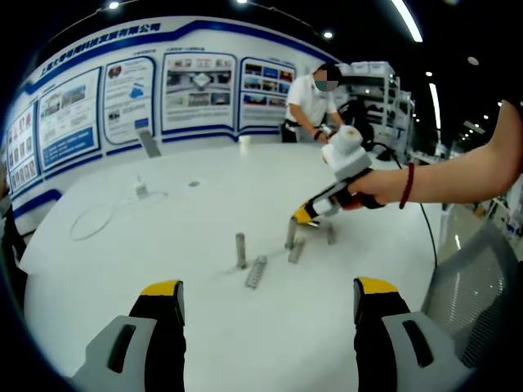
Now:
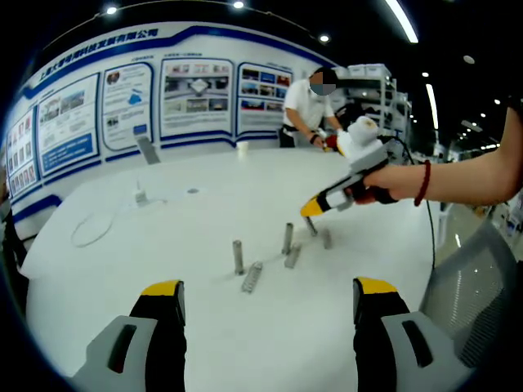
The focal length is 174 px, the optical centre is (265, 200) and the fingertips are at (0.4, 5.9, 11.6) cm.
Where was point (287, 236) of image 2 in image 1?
[290, 230]
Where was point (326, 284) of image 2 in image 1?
[328, 281]
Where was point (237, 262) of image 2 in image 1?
[239, 256]
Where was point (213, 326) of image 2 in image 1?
[215, 323]
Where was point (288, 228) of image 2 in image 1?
[292, 221]
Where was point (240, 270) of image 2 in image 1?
[243, 264]
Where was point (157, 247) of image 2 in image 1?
[157, 241]
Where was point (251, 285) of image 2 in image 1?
[255, 280]
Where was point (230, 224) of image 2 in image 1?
[231, 219]
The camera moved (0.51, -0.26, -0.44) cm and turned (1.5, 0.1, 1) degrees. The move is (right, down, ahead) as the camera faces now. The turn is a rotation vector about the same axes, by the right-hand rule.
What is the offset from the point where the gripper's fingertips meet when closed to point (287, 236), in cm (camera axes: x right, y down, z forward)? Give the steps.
In image 1: (290, 230)
Lens distortion: small
Without the rotation = (290, 230) rotated by (-1.5, -0.1, -1) degrees = (290, 234)
Parallax in x = 290 - 287 = 3 px, too small to triangulate
Depth by eye ~ 26.7 cm
Right of the camera ~ 3.4 cm
Down from the camera ~ 5.7 cm
From the fingertips = (right, down, depth) - fingertips = (3.4, 5.7, 26.7) - (0.4, 5.9, 11.6) = (3.0, -0.2, 15.1) cm
Is that point where the fingertips would close? no
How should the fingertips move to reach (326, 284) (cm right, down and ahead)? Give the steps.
In image 1: (328, 281)
Lens distortion: too large to triangulate
Depth by eye ~ 22.1 cm
Right of the camera ~ 8.9 cm
Down from the camera ~ 12.3 cm
From the fingertips = (right, down, depth) - fingertips = (8.9, 12.3, 22.1) - (0.4, 5.9, 11.6) = (8.5, 6.4, 10.5) cm
Is that point where the fingertips would close? no
